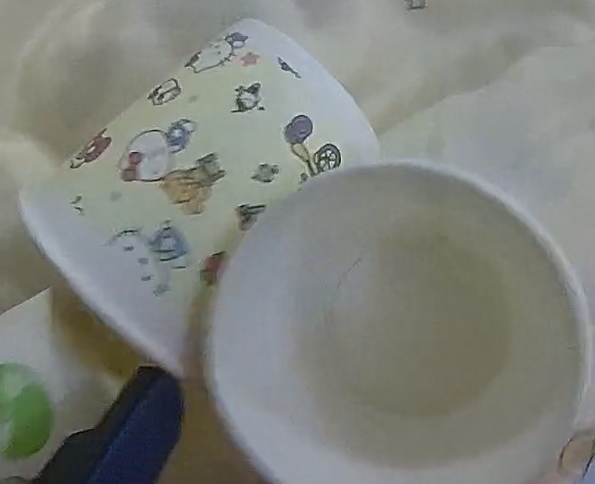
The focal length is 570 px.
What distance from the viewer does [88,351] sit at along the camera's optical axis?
0.139m

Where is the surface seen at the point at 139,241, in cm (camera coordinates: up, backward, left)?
(0.0, -11.3, 3.2)

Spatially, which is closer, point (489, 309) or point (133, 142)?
point (489, 309)

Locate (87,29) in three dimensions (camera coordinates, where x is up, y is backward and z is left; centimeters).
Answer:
(6.7, -16.8, 7.0)

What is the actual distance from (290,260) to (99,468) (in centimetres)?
5.1

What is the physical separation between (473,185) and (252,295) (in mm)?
45

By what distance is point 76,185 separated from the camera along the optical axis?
11.9 cm

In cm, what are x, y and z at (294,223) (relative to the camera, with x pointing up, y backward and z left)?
(0.3, -10.5, 0.1)

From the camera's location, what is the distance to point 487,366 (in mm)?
96

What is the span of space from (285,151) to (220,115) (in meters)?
0.016

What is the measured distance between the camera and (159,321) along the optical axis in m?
0.115

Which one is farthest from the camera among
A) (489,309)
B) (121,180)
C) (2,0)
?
(2,0)

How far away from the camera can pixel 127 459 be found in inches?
3.55

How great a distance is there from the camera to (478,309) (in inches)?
3.80

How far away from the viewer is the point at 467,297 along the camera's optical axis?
97mm

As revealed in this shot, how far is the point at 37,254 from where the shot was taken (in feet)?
0.567

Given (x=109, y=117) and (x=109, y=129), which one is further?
(x=109, y=117)

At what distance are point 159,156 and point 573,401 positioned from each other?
0.310 ft

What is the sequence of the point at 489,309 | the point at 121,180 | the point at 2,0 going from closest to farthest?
1. the point at 489,309
2. the point at 121,180
3. the point at 2,0

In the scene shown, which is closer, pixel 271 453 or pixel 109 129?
pixel 271 453

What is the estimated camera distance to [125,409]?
0.096 meters

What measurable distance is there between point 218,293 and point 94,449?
0.038 m

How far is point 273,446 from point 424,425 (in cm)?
2.9
